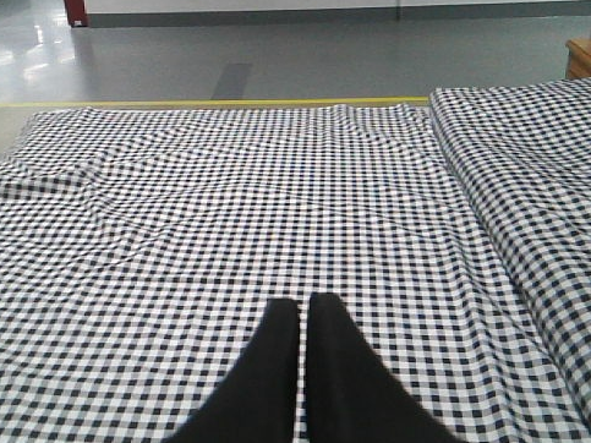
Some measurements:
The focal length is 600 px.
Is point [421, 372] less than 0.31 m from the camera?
No.
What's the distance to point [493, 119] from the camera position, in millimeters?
Approx. 1259 mm.
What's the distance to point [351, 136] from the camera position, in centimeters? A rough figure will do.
Approx. 136 cm.
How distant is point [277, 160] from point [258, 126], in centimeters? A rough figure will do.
Approx. 21 cm.
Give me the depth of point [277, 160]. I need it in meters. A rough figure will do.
Approx. 1.25 m.
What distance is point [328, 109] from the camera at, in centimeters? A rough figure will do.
Approx. 152 cm.
